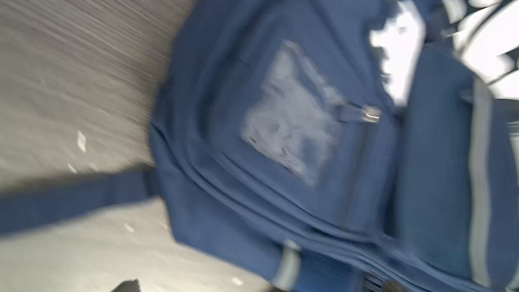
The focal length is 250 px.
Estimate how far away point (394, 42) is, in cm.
25.1
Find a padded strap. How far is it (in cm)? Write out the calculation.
Location: (31, 214)
Edges: (20, 192), (26, 229)
Span in pixels = sqrt((26 - 20)^2 + (229 - 192)^2) = 37 px
Physical span: about 2.2 cm
Depth = focal length * physical span / span in pixels = 250 * 2.2 / 37 = 14.9 cm
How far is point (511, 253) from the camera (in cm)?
25.2
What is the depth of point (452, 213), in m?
0.250
